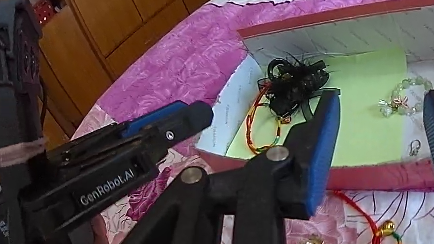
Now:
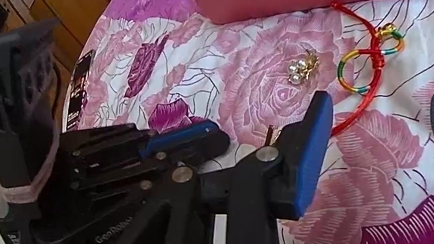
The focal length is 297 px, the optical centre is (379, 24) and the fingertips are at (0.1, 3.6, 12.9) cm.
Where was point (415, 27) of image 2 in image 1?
[413, 228]
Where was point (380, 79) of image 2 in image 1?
out of view
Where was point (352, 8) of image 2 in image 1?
[354, 199]
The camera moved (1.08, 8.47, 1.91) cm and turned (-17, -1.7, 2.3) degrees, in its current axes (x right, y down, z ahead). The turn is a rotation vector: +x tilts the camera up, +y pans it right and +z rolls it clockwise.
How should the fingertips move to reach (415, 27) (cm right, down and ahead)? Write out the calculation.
Match in image 1: (413, 228)
Lens distortion: too large to triangulate
Depth by eye ≈ 18.8 cm
Right of the camera = (x - centre x) · depth / focal length = (415 - 379) · 18.8 / 297 = 2.3 cm
Down from the camera = (y - centre y) · depth / focal length = (27 - 24) · 18.8 / 297 = 0.2 cm
Offset = (right, down, depth) - fingertips = (2.3, 0.2, 18.8) - (0.1, 3.6, 12.9) = (2.2, -3.4, 5.9) cm
Between the fingers? no
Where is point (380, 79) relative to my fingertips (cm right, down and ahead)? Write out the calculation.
Match in image 1: out of view, so can't triangulate
Depth by eye ≈ 17.0 cm
Right of the camera = (x - centre x) · depth / focal length = (380 - 379) · 17.0 / 297 = 0.1 cm
Down from the camera = (y - centre y) · depth / focal length = (79 - 24) · 17.0 / 297 = 3.1 cm
Offset = (right, down, depth) - fingertips = (0.1, 3.1, 17.0) - (0.1, 3.6, 12.9) = (0.0, -0.5, 4.1) cm
Between the fingers? no
